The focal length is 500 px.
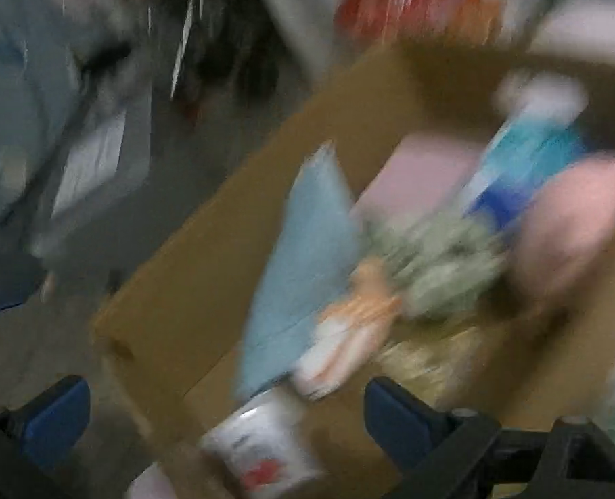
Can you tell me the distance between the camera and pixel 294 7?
58.93 inches

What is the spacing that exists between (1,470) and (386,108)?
454mm

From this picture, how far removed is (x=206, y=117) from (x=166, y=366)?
5.420ft

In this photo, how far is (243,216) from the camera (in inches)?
15.98

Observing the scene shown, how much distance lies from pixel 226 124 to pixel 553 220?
162.4 centimetres

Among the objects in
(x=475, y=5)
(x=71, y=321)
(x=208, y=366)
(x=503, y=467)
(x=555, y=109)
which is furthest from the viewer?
(x=71, y=321)

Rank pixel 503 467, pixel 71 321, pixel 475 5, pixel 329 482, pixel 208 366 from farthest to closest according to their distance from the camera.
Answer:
pixel 71 321 → pixel 475 5 → pixel 208 366 → pixel 329 482 → pixel 503 467

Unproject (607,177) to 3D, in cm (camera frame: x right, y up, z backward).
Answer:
(17.5, 4.2, -25.6)

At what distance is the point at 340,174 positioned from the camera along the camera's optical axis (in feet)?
1.490

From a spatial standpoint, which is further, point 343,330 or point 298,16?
point 298,16

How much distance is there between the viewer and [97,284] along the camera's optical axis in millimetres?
1068

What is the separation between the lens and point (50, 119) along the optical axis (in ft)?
6.483

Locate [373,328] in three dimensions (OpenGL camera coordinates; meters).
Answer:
(0.047, -0.055, -0.356)

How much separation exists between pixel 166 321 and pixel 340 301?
5.47 inches

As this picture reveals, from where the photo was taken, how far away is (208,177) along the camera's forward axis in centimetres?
131.7

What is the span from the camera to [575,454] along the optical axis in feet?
0.261

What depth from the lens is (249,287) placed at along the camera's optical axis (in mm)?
428

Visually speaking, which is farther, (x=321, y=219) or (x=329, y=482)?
(x=321, y=219)

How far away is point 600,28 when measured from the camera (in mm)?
504

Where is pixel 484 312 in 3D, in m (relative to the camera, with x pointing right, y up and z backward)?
(0.127, -0.043, -0.348)

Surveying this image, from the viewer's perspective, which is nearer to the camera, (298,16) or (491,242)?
(491,242)

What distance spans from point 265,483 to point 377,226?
188mm

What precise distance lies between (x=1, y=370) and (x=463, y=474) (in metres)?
1.910
